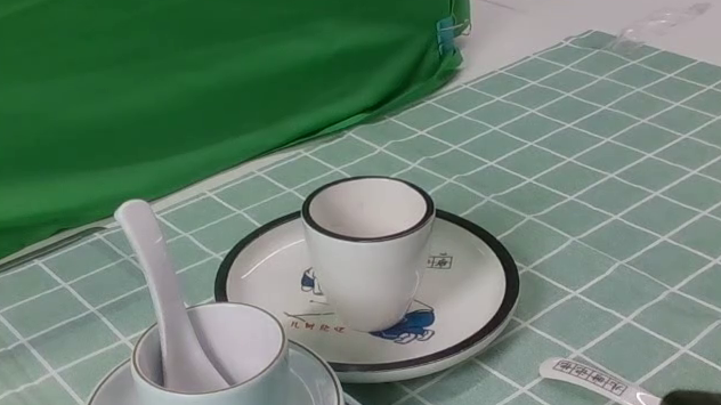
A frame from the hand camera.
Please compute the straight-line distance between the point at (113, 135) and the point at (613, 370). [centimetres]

roughly 39 centimetres

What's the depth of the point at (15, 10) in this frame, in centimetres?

roughly 67 centimetres

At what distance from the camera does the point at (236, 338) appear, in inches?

roughly 20 inches

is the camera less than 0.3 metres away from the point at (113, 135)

no

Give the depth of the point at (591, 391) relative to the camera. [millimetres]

roughly 578 millimetres

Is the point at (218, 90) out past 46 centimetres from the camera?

yes

